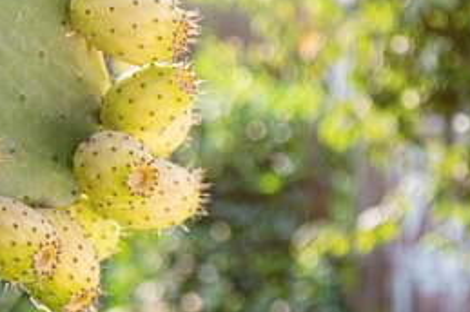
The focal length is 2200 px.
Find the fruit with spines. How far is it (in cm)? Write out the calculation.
Pixel: (131, 20)
Edge pixels: (69, 2), (191, 39)
Apparent size = sqrt((191 - 69)^2 + (39 - 2)^2) = 127 px
Actual size ≈ 7.3 cm
Depth = focal length * actual size / apparent size = 2200 * 7.3 / 127 = 126.5 cm
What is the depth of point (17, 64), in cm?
130.7
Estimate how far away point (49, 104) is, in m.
1.309
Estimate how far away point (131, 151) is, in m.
1.241
